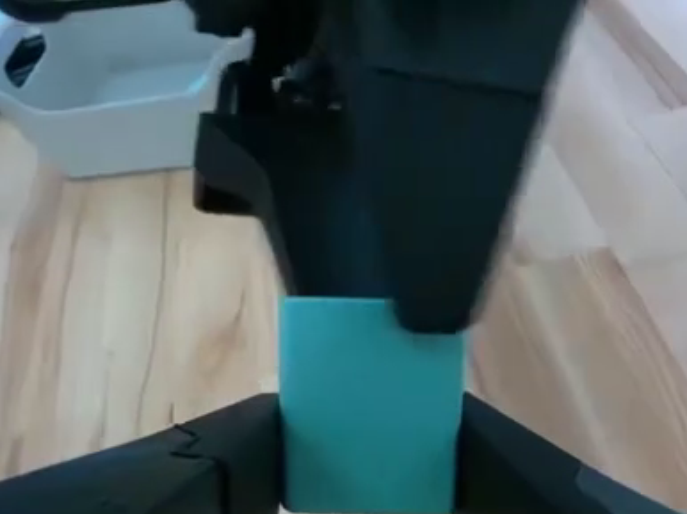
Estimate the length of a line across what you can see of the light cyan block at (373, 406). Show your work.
True size ≈ 2.9 cm
Opposite edges: (279, 404), (461, 408)
Apparent size = √((461 - 279)² + (408 - 404)²) = 182 px
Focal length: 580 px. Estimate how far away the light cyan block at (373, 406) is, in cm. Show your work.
Depth = focal length · true size / apparent size = 580 · 2.9 / 182 = 9.2 cm
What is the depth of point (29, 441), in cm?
28.6
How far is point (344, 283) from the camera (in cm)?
12.5
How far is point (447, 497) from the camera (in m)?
0.09
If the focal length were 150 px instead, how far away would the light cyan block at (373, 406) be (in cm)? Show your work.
Depth = focal length · true size / apparent size = 150 · 2.9 / 182 = 2.4 cm
